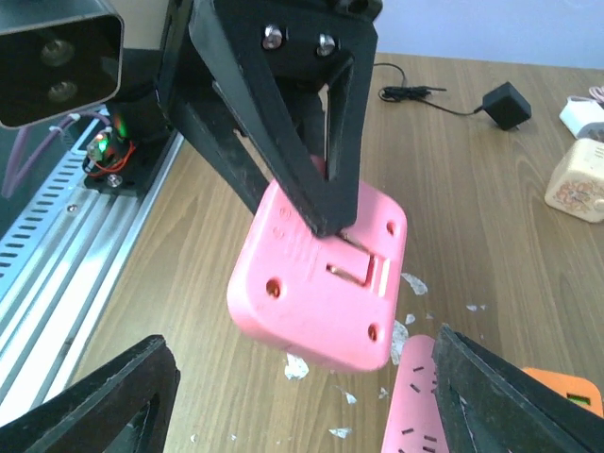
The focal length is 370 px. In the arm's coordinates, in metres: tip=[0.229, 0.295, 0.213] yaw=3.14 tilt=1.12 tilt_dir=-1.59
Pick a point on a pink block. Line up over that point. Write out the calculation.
Pink block: at (313, 297)
Spot straight below the gripper: (304, 365)
Error right in the image ~ 0.003 m
Error up in the image ~ 0.019 m
Image right, in the arm's axes = (cos(yaw), sin(yaw)) = (cos(3.14), sin(3.14)) = (-1.000, 0.002)
Image up, in the arm's axes = (-sin(yaw), cos(yaw)) = (-0.002, -1.000)
Move = error right * image right + error up * image up = 0.003 * (-1.000, 0.002) + 0.019 * (-0.002, -1.000) = (-0.003, -0.019) m
Target = tip + move = (0.229, 0.295) + (-0.003, -0.019) = (0.226, 0.276) m
Distance to move = sqrt((-0.003)**2 + (-0.019)**2) = 0.019 m
Lined up already (within 0.02 m)? 0.019 < 0.02, so yes
